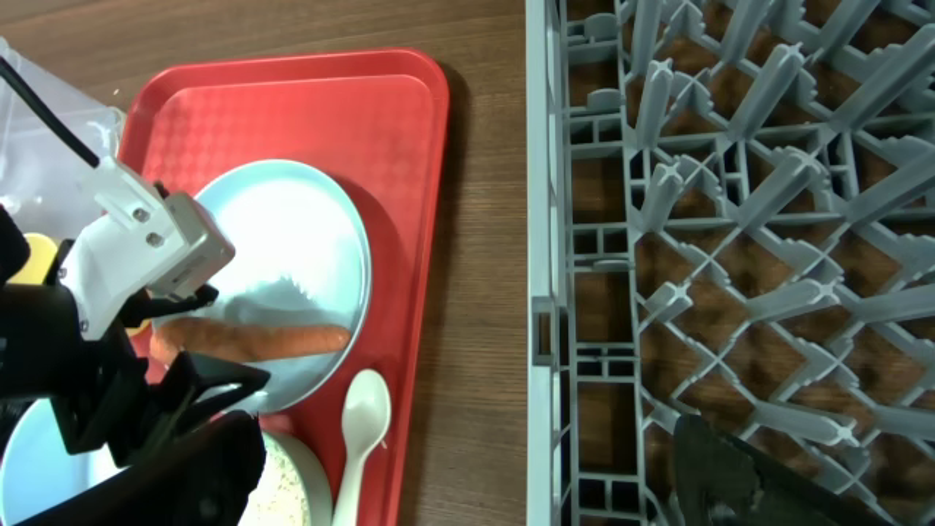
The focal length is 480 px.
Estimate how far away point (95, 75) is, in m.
0.47
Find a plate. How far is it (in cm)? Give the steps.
Pixel: (294, 282)
Opposite edges: (271, 411), (289, 161)
Apparent size = √((289 − 271)² + (411 − 161)²) = 251 px
Actual size ≈ 18.0 cm
Depth = focal length × actual size / apparent size = 480 × 18.0 / 251 = 34.4 cm
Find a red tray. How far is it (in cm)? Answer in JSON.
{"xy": [342, 111], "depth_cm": 37.0}
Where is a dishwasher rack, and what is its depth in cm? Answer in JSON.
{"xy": [878, 123], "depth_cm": 25.2}
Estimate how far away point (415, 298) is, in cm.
31.1
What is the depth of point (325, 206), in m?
0.35
